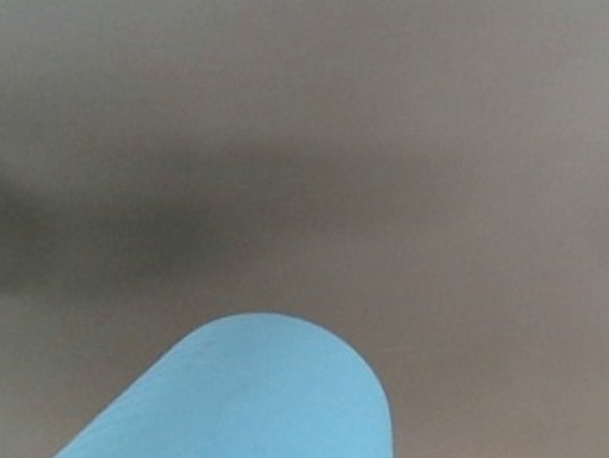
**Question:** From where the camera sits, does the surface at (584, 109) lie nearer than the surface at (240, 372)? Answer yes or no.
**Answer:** no

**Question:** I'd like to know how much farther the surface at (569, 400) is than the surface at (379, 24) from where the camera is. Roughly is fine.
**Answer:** about 6 cm

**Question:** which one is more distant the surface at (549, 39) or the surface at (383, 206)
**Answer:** the surface at (383, 206)

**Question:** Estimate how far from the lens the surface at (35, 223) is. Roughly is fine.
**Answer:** about 41 cm

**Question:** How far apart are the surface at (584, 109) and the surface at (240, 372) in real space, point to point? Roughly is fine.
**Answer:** about 22 cm

